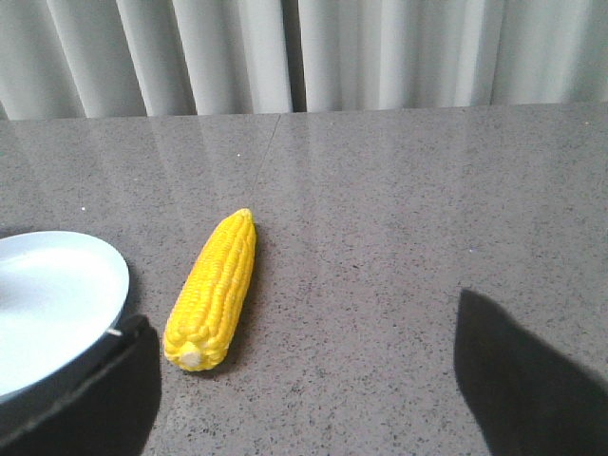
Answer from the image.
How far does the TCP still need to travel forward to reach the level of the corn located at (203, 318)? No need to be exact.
18 centimetres.
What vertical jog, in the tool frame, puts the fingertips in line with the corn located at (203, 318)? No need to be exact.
11 centimetres down.
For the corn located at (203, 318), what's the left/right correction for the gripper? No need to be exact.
7 centimetres left.
